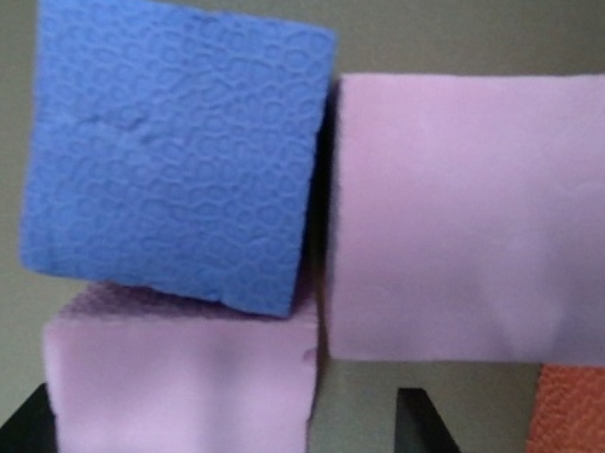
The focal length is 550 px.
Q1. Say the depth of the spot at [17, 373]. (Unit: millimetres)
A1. 183 mm

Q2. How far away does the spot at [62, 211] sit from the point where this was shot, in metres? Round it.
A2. 0.11 m

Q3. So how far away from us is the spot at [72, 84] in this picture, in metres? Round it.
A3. 0.11 m

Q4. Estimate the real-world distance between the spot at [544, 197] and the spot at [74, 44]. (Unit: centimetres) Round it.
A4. 10 cm

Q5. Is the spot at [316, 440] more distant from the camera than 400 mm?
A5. No

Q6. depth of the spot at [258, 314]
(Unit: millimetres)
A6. 119 mm

